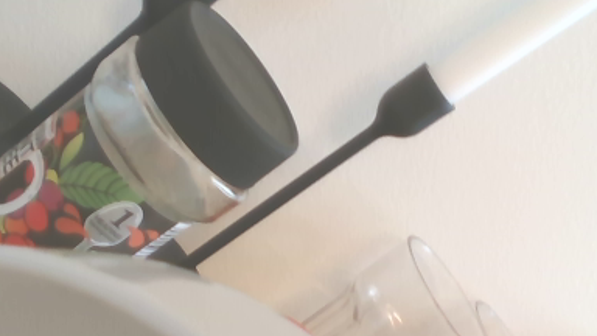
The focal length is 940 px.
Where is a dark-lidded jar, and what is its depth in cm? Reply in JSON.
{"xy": [181, 122], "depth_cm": 30.8}
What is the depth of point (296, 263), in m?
0.580
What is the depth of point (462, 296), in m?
0.562
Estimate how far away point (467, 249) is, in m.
0.570
